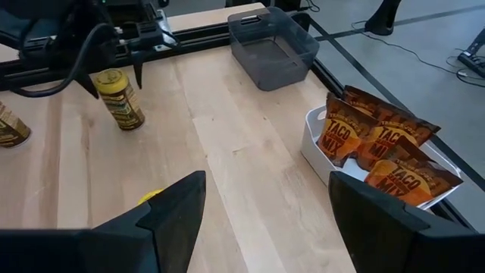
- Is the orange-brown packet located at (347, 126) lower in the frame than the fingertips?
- No.
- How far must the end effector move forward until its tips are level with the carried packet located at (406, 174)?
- That'd be 18 cm.
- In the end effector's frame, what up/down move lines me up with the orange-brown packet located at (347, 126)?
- It's 5 cm down.
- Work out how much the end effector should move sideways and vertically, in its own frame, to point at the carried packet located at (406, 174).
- Move 20 cm to the right and 10 cm down.
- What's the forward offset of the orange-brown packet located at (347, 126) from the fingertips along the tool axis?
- 24 cm along the approach axis.
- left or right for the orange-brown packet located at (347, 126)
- I'd say right.
